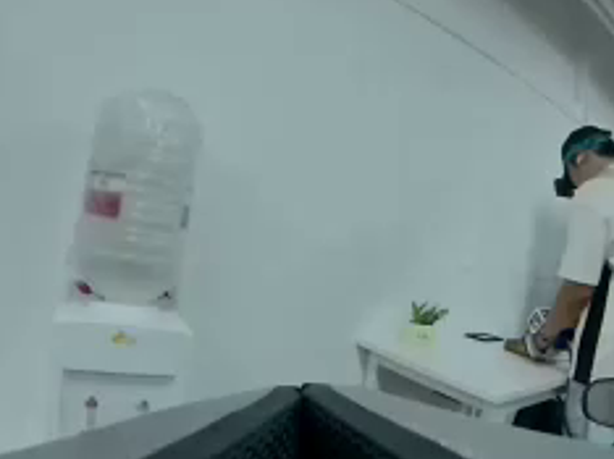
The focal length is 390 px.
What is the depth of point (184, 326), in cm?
86.7
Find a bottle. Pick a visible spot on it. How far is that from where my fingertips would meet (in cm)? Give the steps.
Where the fingertips would meet: at (332, 362), depth: about 11.0 cm
Bottle: at (137, 187), depth: about 83.5 cm
Forward = object depth - fingertip depth = 83.5 - 11.0 = 72.5 cm
Right of the fingertips: about -37.6 cm
Down from the fingertips: about -3.8 cm
Total distance = sqrt(forward^2 + right^2 + down^2) = sqrt(72.5^2 + (-37.6)^2 + (-3.8)^2) = 81.8 cm
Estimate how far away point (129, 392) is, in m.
0.780
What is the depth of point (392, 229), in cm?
151.1
